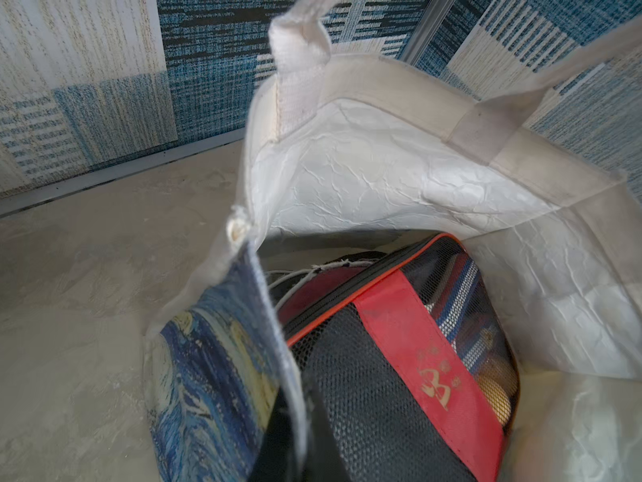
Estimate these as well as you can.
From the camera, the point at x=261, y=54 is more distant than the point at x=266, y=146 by 11 inches.
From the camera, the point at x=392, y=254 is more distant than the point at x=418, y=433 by 6 inches.
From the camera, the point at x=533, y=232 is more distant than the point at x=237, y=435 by 4 inches.
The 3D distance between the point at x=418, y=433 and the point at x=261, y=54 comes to 19 inches.
